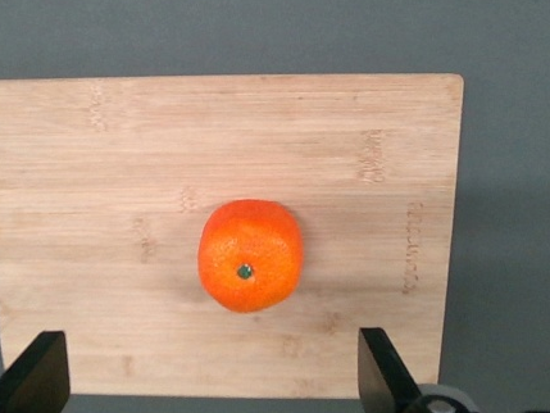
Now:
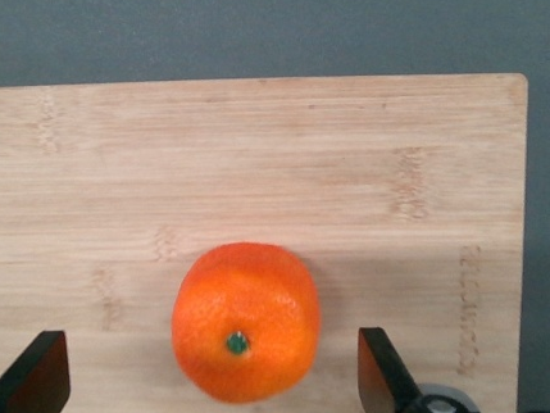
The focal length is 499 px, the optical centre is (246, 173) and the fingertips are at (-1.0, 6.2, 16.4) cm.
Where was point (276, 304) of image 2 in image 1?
[272, 245]
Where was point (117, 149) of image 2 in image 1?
[151, 128]
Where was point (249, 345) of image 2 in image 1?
[253, 273]
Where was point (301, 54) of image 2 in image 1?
[293, 54]
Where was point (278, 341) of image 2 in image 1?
[273, 270]
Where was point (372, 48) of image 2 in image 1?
[348, 50]
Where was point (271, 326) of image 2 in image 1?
[268, 260]
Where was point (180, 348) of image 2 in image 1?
[204, 274]
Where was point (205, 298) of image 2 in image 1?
[223, 240]
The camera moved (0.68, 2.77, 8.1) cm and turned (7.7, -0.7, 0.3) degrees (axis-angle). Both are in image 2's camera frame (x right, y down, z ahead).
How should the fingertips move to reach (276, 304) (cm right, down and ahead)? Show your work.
In image 1: (272, 245)
Lens distortion: small
Without the rotation = (272, 245) rotated by (-7.7, 0.7, -0.3) degrees = (280, 315)
Disparity in y = 315 - 304 = 11 px
Pixels from centre = 315 - 173 = 142 px
Depth = (focal length × move down - pixels from centre × move ahead) / disparity = (499 × 2.77 - 142 × 8.1) / 11 = (1382.23 - 1150.2) / 11 = 232.03 / 11 = 21.1 cm
Right of the camera = (x - centre x) × depth / focal length = (276 - 246) × 21.1 / 499 = 1.3 cm
Down from the camera = (y - centre y) × depth / focal length = (304 - 173) × 21.1 / 499 = 5.5 cm
Offset = (right, down, depth) - fingertips = (1.3, 5.5, 21.1) - (-1.0, 6.2, 16.4) = (2.3, -0.7, 4.7) cm
If I closed now, would that point be between the fingertips? no
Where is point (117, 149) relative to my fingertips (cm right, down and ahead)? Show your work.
In image 1: (151, 128)
Lens distortion: small
Without the rotation = (151, 128) rotated by (-7.7, 0.7, -0.3) degrees = (158, 196)
Disparity in y = 196 - 149 = 47 px
Pixels from centre = 196 - 173 = 23 px
Depth = (focal length × move down - pixels from centre × move ahead) / disparity = (499 × 2.77 - 23 × 8.1) / 47 = (1382.23 - 186.3) / 47 = 1195.93 / 47 = 25.4 cm
Right of the camera = (x - centre x) × depth / focal length = (117 - 246) × 25.4 / 499 = -6.6 cm
Down from the camera = (y - centre y) × depth / focal length = (149 - 173) × 25.4 / 499 = -1.2 cm
Offset = (right, down, depth) - fingertips = (-6.6, -1.2, 25.4) - (-1.0, 6.2, 16.4) = (-5.6, -7.4, 9.0) cm
If I closed now, would that point be between the fingertips? no
